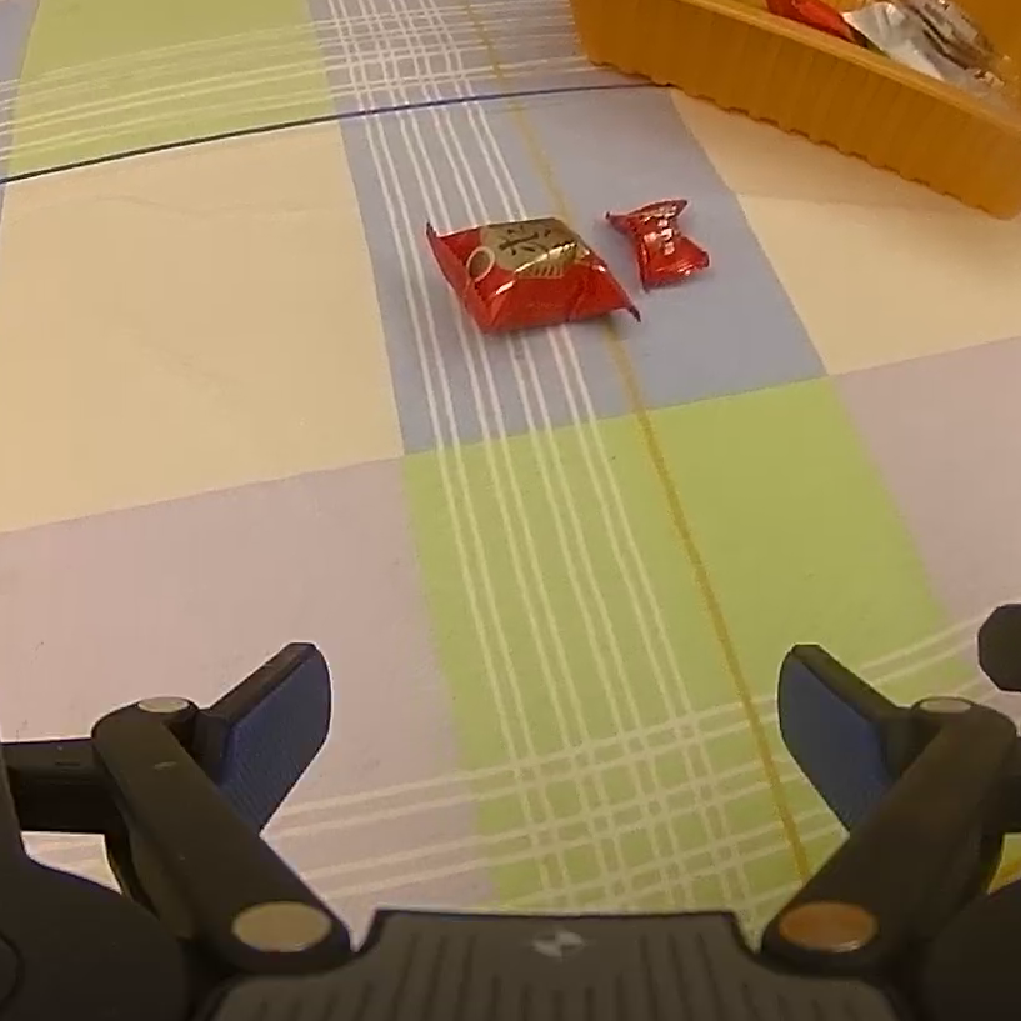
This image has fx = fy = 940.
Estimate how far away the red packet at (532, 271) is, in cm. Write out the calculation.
True size ≈ 3.5 cm
Opposite edges: (529, 220), (536, 325)
Size in the image = √((536 - 529)² + (325 - 220)²) = 105 px
Distance from the camera = focal length × true size / size in the image = 940 × 3.5 / 105 = 31.3 cm
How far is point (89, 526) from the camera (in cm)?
26.1
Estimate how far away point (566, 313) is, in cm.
31.6
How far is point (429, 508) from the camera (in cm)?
27.7
